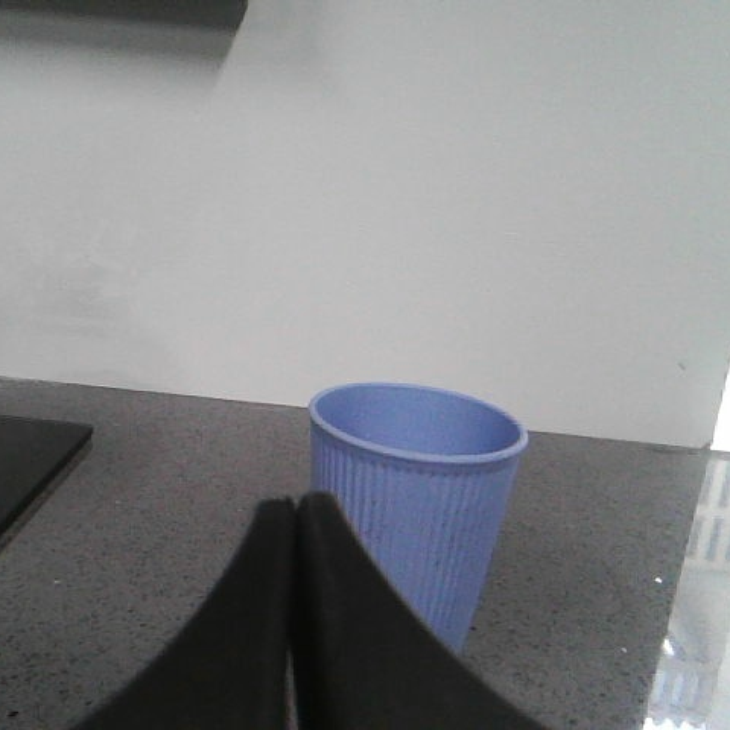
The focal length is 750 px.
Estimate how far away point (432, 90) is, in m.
0.538
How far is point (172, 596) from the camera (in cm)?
34.3
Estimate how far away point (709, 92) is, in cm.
52.3
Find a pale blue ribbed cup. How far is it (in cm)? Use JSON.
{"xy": [417, 460], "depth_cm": 24.9}
